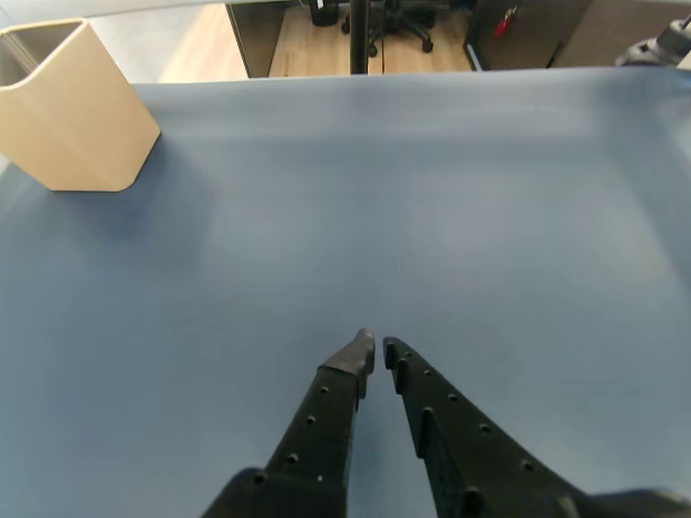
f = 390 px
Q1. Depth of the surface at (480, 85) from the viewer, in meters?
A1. The depth is 0.328 m.

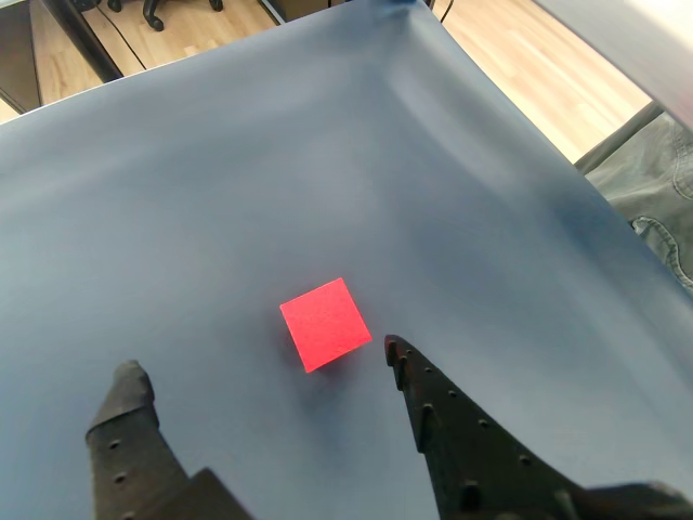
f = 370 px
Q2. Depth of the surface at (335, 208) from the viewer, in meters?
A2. The depth is 0.227 m.

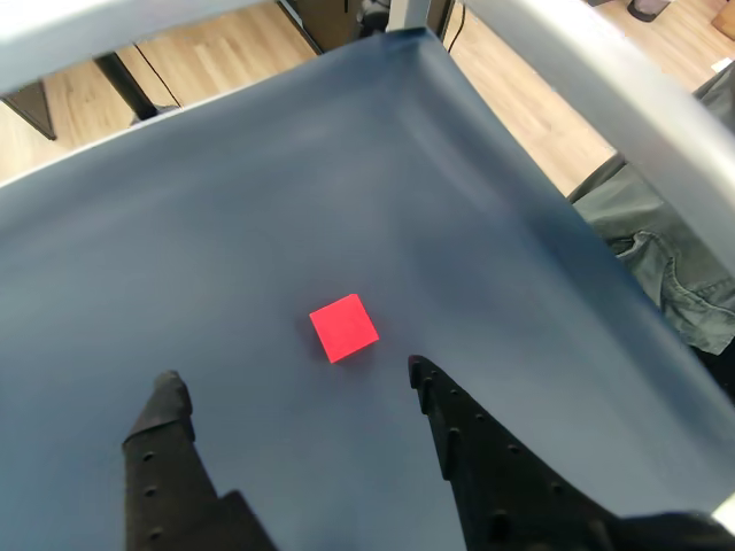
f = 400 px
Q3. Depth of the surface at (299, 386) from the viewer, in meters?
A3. The depth is 0.186 m.

